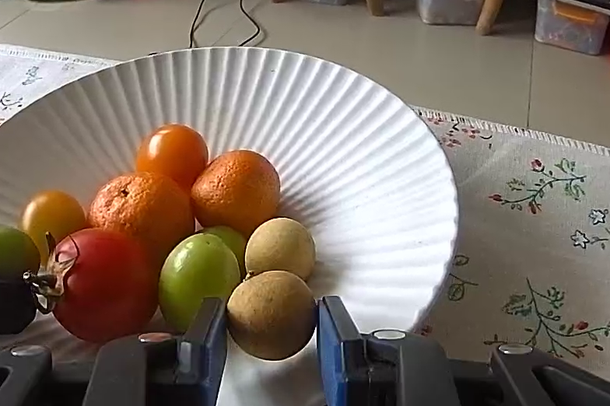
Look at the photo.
When passing the red tomato at [108, 299] over to the orange fruit at [237, 187], does the object travel rightward in the photo? Answer in JSON. -> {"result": "yes"}
To avoid crossing, the arm entering from the image's left edge should take which object, the orange fruit at [237, 187] or the red tomato at [108, 299]? Answer in JSON. -> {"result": "the red tomato"}
If the photo were flipped upside down, which of the orange fruit at [237, 187] or the red tomato at [108, 299] would end up nearer the bottom edge? Answer in JSON. -> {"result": "the orange fruit"}
Splitting the image down the middle, would the left piece hold more or less of the orange tomato at [173, 152] than the right piece? Answer in JSON. -> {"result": "more"}
